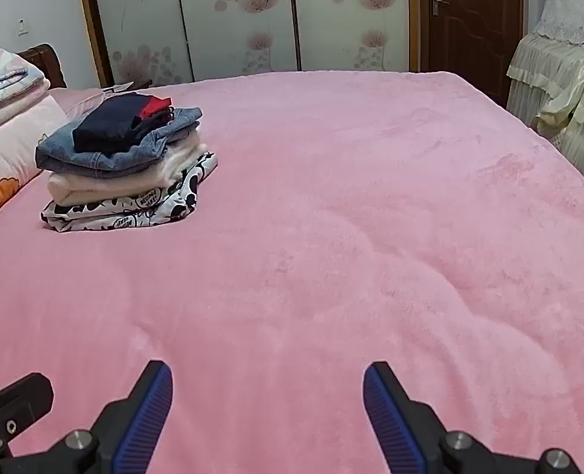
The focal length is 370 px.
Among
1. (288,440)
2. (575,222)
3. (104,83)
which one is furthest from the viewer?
(104,83)

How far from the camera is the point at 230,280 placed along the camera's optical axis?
0.46 metres

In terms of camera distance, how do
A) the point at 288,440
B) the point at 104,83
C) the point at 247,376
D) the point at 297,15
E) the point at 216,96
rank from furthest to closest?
1. the point at 104,83
2. the point at 297,15
3. the point at 216,96
4. the point at 247,376
5. the point at 288,440

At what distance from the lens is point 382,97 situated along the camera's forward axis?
1124mm

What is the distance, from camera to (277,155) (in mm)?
776

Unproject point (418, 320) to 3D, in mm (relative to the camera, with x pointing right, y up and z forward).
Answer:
(143, -91, 389)

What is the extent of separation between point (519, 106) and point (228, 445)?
2.04 m

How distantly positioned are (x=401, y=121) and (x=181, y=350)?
819 millimetres

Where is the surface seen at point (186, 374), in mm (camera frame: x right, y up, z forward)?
(-108, -141, 347)

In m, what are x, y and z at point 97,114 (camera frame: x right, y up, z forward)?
(-0.363, 0.242, 0.601)

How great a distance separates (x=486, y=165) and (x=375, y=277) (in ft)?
1.42

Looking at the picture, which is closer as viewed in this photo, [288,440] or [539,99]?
[288,440]

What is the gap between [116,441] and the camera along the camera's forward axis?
7.1 cm

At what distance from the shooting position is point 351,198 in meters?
0.61

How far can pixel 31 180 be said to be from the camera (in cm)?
84.1

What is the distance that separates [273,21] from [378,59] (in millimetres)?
655

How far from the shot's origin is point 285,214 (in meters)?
0.58

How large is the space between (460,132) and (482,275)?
54.8 centimetres

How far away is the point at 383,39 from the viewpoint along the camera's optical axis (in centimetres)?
192.2

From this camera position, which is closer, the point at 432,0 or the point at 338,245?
the point at 338,245

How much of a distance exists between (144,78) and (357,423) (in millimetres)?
2479

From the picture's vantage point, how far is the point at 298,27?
1.91 meters

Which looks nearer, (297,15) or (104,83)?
(297,15)
